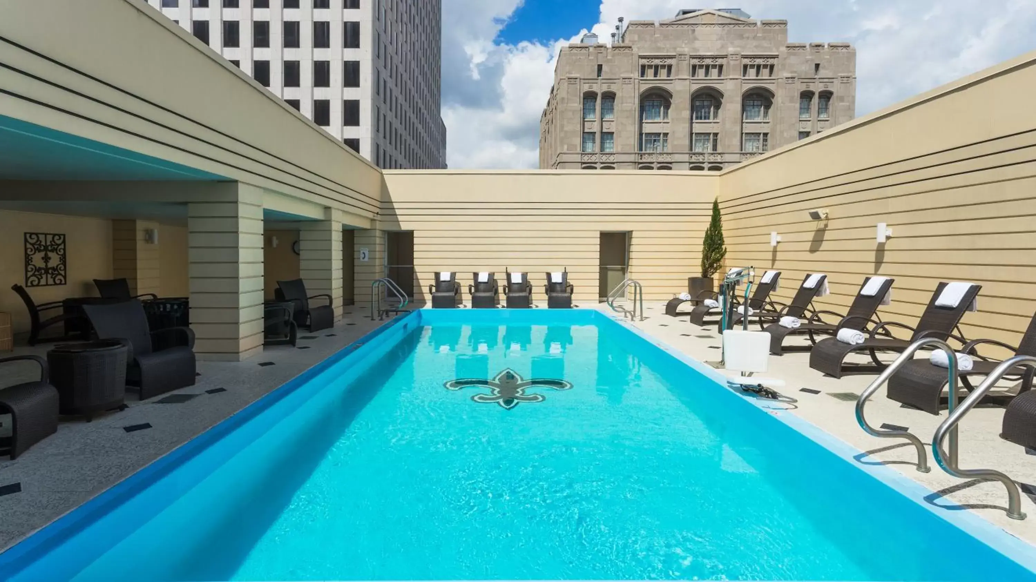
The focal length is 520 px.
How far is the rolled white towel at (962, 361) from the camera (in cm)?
425.0
